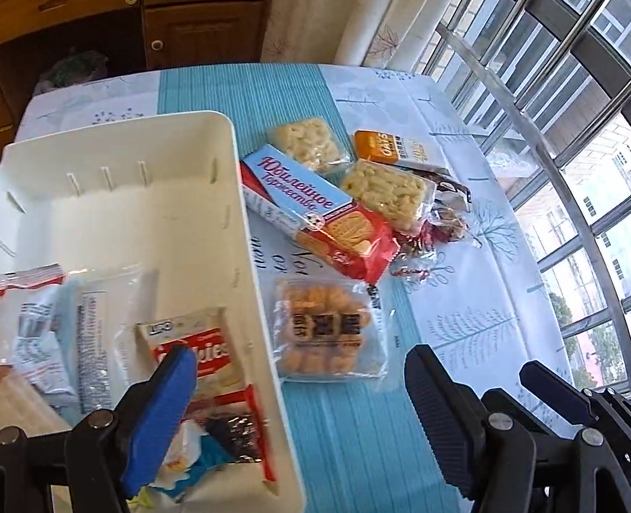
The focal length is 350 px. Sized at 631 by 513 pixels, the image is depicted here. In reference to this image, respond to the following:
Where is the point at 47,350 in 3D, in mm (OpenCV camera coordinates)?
(-196, 69, 193)

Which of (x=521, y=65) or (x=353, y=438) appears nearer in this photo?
(x=353, y=438)

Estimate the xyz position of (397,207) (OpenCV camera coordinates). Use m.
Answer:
(0.077, -0.046, 0.320)

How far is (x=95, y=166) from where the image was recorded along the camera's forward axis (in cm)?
27.4

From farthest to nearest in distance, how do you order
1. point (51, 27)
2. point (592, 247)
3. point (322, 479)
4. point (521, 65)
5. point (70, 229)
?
1. point (51, 27)
2. point (521, 65)
3. point (592, 247)
4. point (70, 229)
5. point (322, 479)

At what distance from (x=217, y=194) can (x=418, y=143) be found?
257 mm

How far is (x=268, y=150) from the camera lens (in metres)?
0.329

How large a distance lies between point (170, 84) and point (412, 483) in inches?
21.04

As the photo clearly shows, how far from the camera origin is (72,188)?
11.24 inches

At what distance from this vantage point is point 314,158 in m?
0.350

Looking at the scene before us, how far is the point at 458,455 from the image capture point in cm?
6.9

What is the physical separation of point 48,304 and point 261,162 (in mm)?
223

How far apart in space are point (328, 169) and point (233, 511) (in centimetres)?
32.1

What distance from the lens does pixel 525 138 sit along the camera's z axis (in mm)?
468

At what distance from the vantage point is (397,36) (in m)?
0.444

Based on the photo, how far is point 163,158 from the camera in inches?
11.75

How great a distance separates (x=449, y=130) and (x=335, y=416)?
43.2 cm

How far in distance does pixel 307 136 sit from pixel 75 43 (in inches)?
49.27

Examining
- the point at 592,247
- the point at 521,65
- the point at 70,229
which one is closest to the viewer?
the point at 70,229

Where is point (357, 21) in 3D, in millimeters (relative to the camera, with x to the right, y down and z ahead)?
(66, -346, 428)

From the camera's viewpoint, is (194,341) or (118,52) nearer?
(194,341)

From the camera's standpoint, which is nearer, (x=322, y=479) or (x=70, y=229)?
(x=322, y=479)

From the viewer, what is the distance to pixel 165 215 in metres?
0.313
